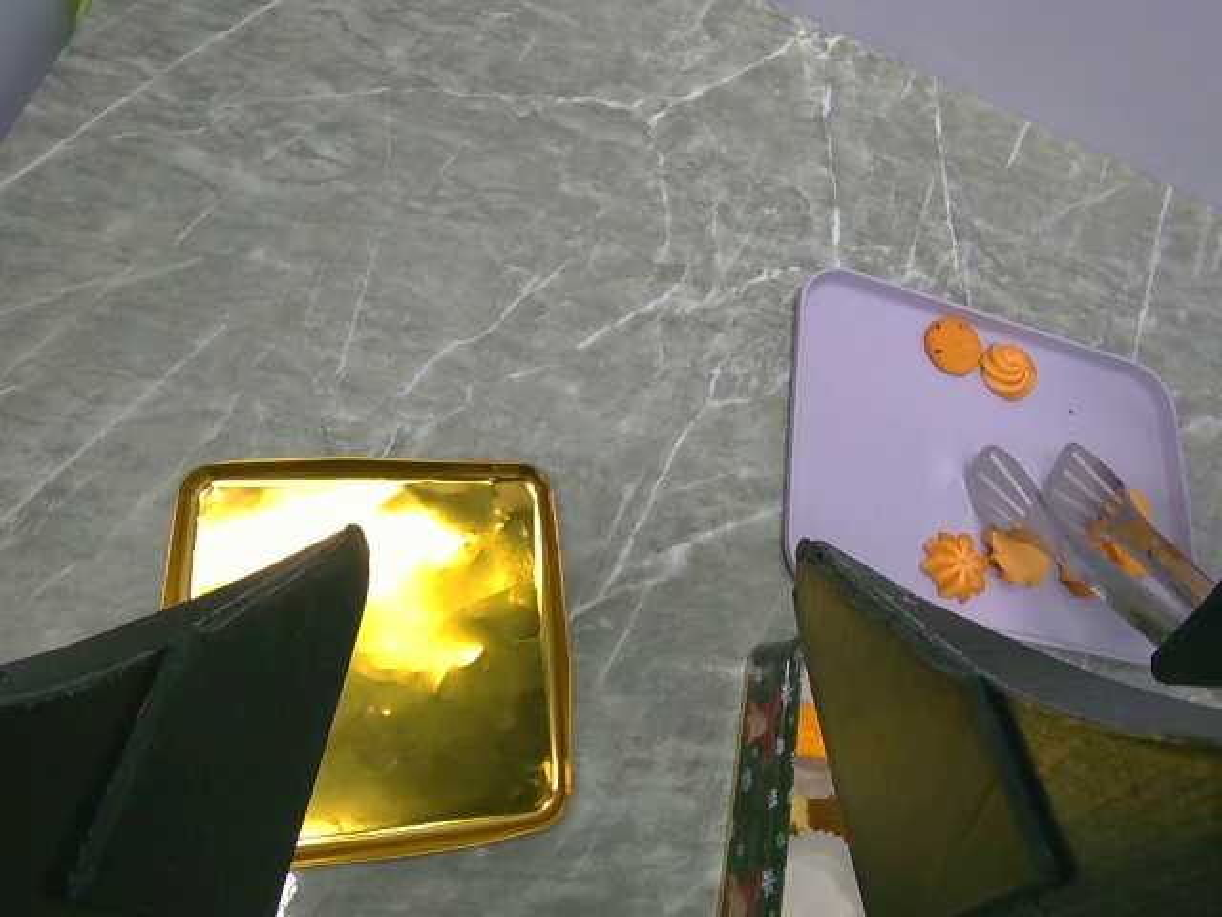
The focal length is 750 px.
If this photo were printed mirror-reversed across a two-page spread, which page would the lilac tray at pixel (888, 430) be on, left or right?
Left

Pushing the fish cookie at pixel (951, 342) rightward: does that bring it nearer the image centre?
No

